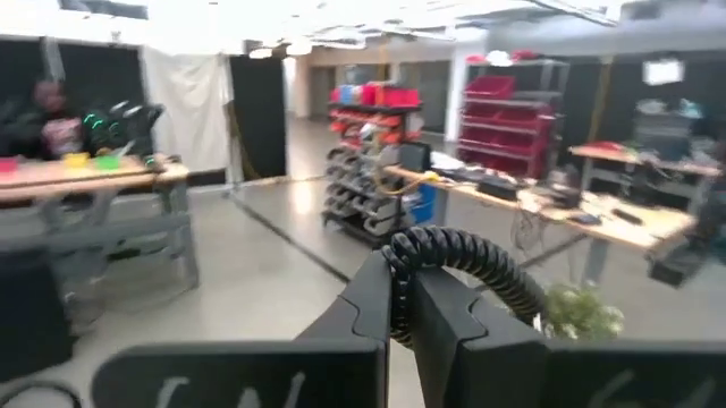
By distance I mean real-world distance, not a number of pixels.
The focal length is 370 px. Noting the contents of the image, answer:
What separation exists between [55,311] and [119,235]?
643mm

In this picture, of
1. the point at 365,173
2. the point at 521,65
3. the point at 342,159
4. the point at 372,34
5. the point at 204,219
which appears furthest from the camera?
the point at 372,34

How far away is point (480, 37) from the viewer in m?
5.55

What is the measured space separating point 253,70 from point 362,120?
93.69 inches

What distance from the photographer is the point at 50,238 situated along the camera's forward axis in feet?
6.98

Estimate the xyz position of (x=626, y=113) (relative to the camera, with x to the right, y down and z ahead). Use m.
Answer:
(3.081, -1.104, 4.295)

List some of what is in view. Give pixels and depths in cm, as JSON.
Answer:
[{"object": "black keychain", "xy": [455, 255], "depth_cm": 9.8}]

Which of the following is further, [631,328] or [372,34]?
[372,34]

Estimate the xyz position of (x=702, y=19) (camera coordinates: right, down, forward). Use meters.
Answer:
(3.523, -1.962, 3.817)

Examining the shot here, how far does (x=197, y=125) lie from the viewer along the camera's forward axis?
456.5cm

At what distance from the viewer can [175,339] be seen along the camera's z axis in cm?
207.3

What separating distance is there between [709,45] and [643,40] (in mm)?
595

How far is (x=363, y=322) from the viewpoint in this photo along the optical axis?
6.5cm

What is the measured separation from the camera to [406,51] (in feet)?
19.55

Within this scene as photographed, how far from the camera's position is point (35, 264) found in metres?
1.70

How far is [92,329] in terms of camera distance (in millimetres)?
2142

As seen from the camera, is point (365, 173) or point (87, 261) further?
point (365, 173)

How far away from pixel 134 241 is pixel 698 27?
224.94 inches
